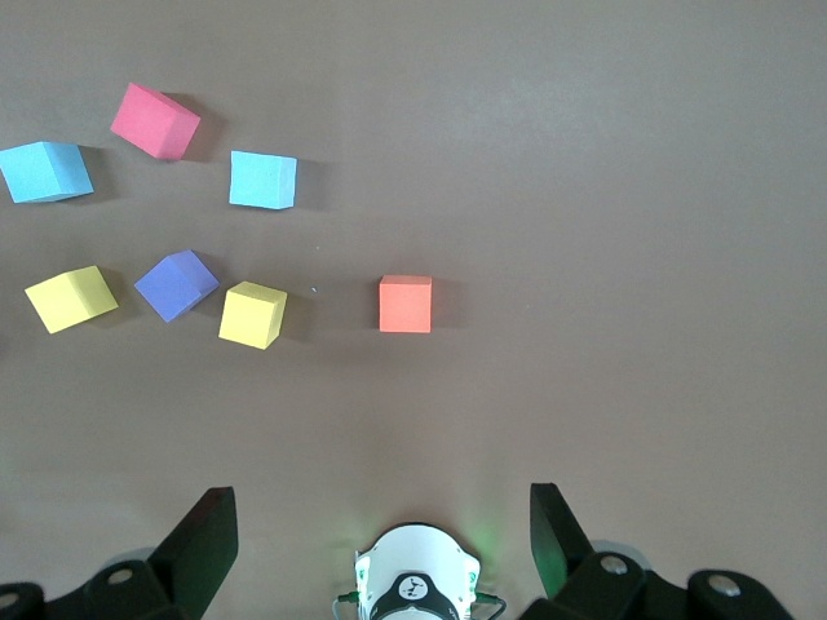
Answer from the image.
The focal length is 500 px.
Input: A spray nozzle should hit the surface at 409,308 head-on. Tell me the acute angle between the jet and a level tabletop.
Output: 90°
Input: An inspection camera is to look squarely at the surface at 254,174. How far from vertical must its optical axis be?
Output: 1°
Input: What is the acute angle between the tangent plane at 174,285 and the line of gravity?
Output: 89°
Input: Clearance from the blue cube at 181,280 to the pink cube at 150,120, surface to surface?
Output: 11.0 cm
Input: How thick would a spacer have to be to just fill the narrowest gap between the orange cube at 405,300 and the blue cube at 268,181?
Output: 13.9 cm
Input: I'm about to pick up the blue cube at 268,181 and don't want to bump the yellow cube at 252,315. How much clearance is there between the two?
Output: 10.1 cm
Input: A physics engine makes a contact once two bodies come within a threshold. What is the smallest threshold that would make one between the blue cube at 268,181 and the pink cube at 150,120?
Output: 6.7 cm
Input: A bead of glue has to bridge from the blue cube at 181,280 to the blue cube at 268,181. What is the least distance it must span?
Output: 10.0 cm
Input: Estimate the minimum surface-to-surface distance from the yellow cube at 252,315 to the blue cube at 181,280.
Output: 2.5 cm
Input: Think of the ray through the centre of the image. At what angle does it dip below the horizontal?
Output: 75°
